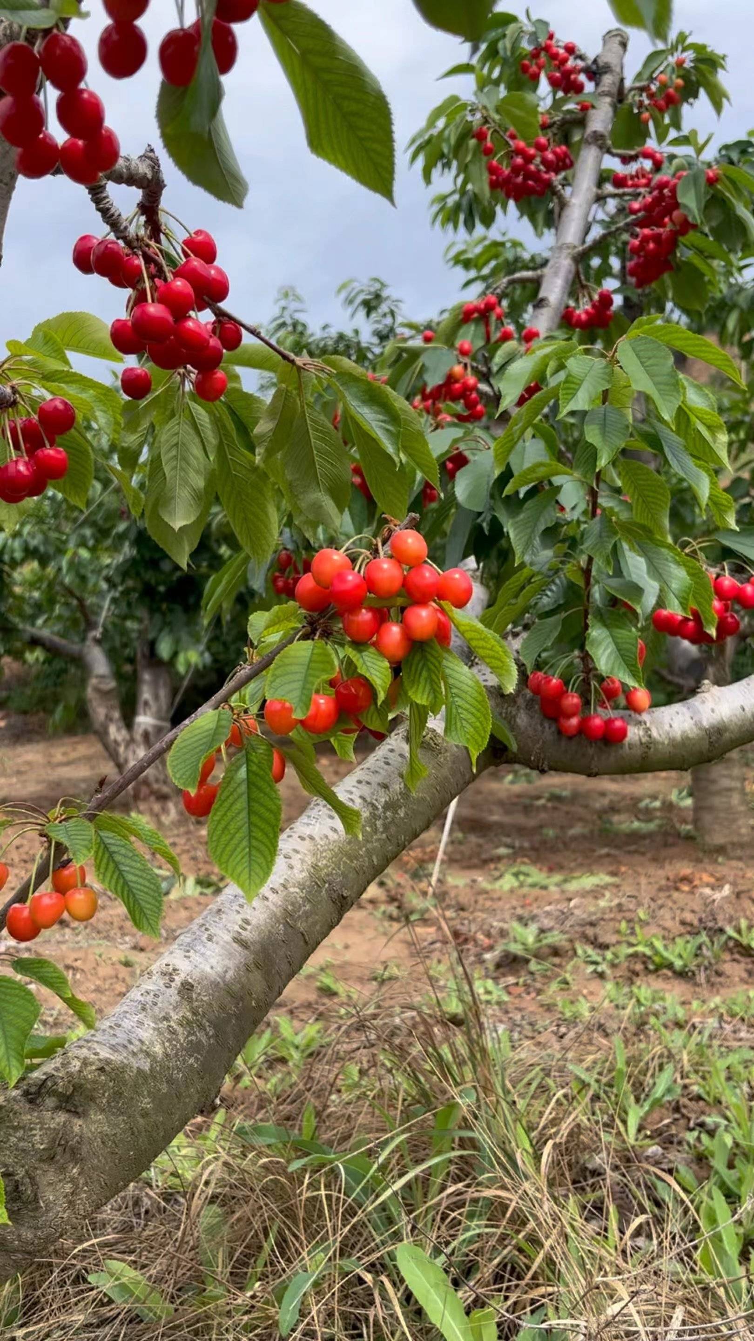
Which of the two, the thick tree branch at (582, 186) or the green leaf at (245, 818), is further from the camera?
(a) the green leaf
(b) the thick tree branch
b
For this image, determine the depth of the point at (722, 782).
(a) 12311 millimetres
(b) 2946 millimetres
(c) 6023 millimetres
b
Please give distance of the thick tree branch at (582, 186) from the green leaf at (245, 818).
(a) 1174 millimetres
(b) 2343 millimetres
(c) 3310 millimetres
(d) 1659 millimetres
d
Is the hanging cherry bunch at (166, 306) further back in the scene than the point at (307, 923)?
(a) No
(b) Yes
a
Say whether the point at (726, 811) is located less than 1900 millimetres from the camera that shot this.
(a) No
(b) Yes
a
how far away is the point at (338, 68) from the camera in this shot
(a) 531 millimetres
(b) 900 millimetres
a
